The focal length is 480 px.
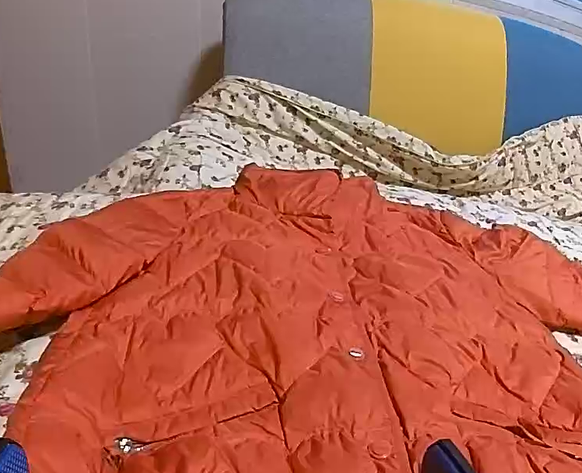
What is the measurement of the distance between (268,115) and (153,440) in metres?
1.011

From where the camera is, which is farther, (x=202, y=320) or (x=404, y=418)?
(x=202, y=320)

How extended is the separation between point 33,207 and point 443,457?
697 mm

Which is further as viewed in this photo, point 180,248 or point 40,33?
point 40,33

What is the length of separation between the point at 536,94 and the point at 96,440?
135.3 cm

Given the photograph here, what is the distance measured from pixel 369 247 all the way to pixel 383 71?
30.45 inches

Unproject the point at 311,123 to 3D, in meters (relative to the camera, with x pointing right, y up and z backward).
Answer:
(0.057, 0.290, -1.210)

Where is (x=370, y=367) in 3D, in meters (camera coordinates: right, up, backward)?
(0.067, -0.105, -0.379)

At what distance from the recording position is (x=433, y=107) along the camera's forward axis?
1203 millimetres

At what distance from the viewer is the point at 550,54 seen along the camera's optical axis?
1184 mm

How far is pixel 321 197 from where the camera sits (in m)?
0.614

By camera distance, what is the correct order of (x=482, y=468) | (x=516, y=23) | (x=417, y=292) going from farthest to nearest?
(x=516, y=23), (x=417, y=292), (x=482, y=468)

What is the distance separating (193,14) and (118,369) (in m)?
1.393

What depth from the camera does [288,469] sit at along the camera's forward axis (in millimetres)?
292

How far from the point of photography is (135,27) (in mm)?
1474

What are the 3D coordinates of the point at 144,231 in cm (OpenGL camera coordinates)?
(-16.5, 0.8, -52.9)

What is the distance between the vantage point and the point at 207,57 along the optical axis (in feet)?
4.964

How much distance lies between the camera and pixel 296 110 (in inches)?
47.41

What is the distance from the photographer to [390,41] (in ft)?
3.874

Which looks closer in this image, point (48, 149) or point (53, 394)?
point (53, 394)

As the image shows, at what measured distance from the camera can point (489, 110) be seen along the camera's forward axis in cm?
120.2

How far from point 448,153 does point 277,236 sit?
2.682 feet

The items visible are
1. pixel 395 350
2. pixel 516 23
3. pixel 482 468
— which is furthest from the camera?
pixel 516 23
